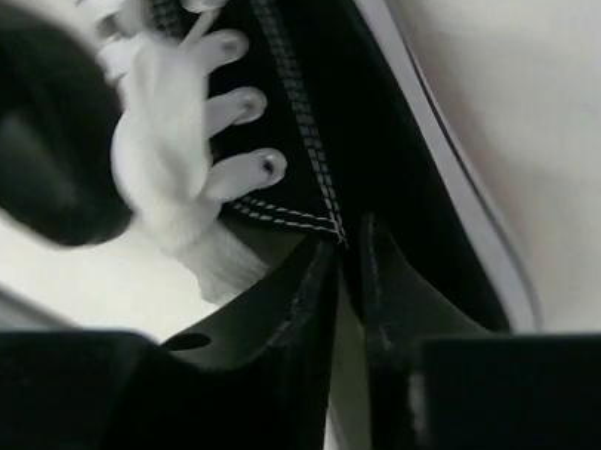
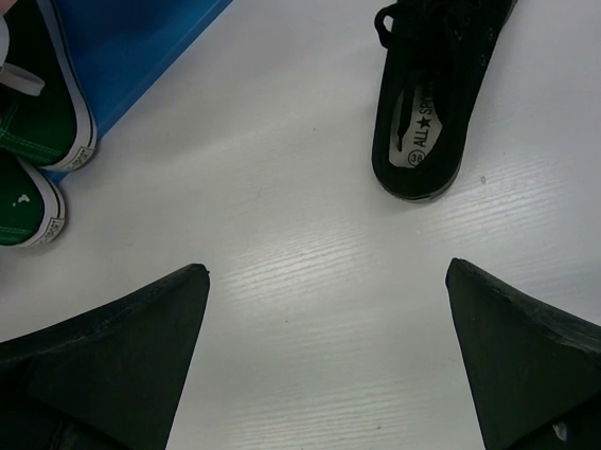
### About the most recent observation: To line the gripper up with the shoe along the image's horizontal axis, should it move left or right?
left

